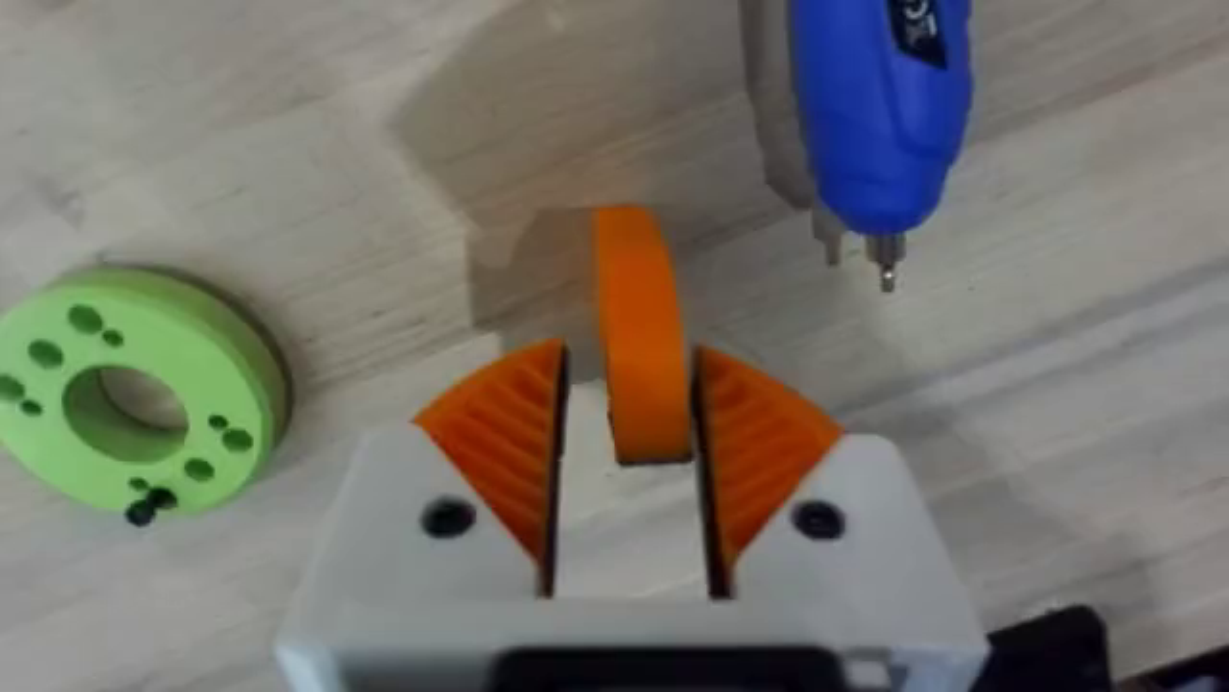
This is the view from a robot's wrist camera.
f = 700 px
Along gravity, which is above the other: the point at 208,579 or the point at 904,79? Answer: point at 904,79
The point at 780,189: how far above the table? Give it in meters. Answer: 0.000
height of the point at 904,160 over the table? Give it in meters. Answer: 0.044
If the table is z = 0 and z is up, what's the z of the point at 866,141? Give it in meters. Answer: 0.041
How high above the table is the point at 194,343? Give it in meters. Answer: 0.021
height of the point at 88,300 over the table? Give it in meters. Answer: 0.021
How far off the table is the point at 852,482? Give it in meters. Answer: 0.156
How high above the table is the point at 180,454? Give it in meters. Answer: 0.019
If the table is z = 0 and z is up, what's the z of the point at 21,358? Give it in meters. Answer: 0.020
